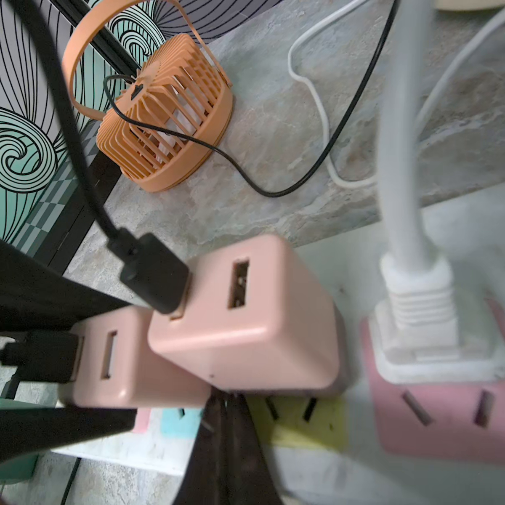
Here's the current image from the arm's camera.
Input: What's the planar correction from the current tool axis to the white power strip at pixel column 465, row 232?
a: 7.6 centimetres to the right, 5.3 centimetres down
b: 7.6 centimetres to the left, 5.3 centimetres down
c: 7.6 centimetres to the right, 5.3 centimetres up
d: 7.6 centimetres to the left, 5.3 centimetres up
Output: c: 7.6 centimetres to the right, 5.3 centimetres up
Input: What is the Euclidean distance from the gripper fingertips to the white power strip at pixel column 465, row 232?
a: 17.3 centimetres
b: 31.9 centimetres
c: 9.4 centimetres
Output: c: 9.4 centimetres
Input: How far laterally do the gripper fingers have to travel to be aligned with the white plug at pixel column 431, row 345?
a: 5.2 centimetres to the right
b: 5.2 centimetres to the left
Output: a: 5.2 centimetres to the right
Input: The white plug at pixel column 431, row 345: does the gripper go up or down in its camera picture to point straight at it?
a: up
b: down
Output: a: up
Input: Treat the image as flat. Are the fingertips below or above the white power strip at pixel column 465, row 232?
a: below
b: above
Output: a: below
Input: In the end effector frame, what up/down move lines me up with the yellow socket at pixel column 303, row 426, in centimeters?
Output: 0.4 centimetres down
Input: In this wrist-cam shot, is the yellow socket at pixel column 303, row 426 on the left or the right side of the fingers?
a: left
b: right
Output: b: right
